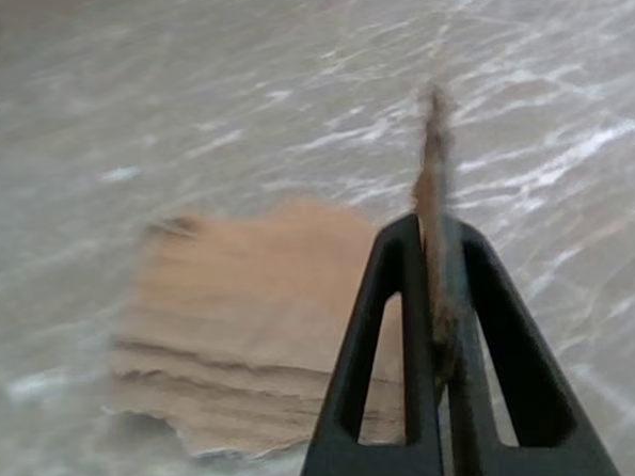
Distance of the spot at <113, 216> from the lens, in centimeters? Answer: 24.4
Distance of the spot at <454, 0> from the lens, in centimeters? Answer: 31.6
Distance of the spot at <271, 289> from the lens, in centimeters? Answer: 17.7
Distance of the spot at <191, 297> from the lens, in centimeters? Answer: 18.3
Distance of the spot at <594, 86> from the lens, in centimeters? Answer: 21.7
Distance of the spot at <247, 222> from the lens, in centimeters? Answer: 20.9
